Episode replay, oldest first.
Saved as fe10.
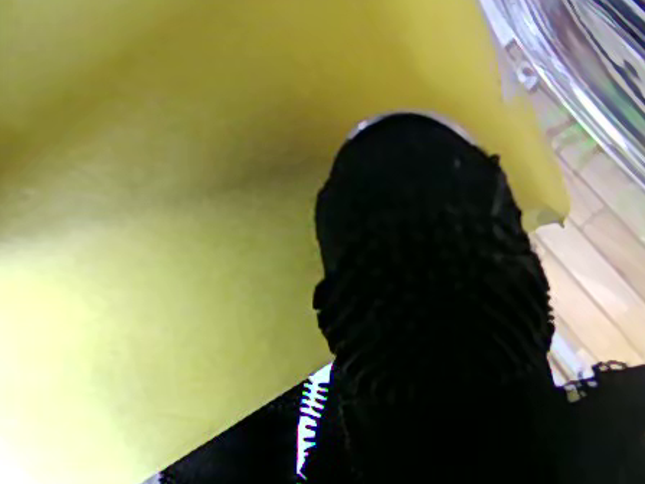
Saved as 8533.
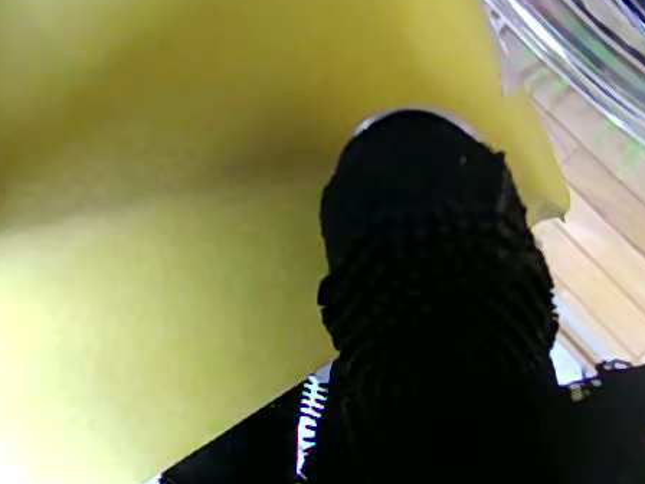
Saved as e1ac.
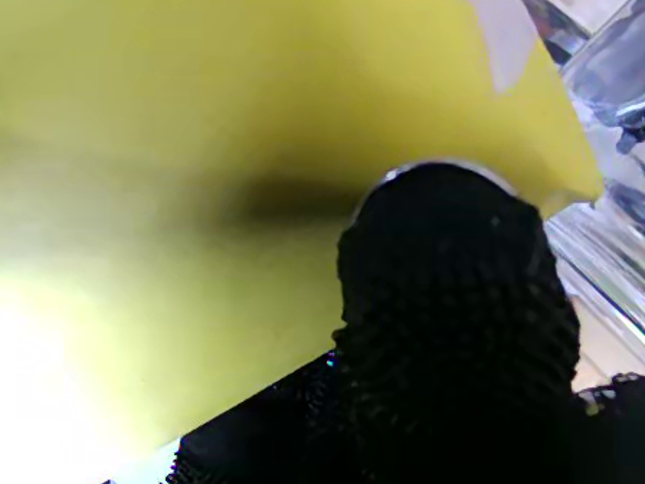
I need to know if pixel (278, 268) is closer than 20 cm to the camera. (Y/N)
Y

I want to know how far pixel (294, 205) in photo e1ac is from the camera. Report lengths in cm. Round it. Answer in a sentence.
Relative to the camera, pixel (294, 205) in photo e1ac sits at a depth of 9 cm.

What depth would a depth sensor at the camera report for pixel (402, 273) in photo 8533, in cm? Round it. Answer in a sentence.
The range from the camera to pixel (402, 273) in photo 8533 is 7 cm.

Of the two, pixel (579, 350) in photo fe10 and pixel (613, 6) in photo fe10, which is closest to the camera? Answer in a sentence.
Of pixel (579, 350) in photo fe10 and pixel (613, 6) in photo fe10, nearest the camera position is pixel (613, 6) in photo fe10.

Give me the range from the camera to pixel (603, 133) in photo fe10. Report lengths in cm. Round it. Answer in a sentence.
The range from the camera to pixel (603, 133) in photo fe10 is 21 cm.

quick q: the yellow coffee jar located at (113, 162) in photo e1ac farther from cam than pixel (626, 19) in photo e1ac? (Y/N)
N

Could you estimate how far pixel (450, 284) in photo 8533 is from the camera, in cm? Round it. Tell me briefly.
Pixel (450, 284) in photo 8533 is at a depth of 7 cm.

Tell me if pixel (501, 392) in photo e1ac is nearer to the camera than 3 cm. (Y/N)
N

